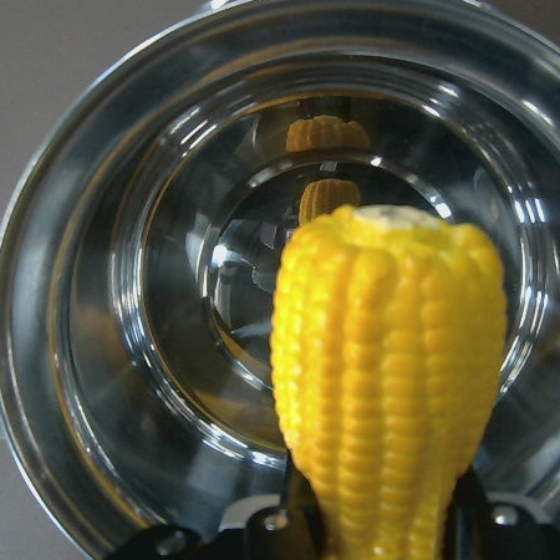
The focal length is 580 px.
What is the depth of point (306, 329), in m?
0.11
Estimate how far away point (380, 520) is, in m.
0.12
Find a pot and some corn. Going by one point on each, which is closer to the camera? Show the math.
Pot: pixel (151, 220), depth ≈ 26.1 cm
Corn: pixel (388, 332), depth ≈ 10.7 cm
Compare the depths: 10.7 < 26.1
Closer to the camera: corn
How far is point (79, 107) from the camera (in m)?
0.17
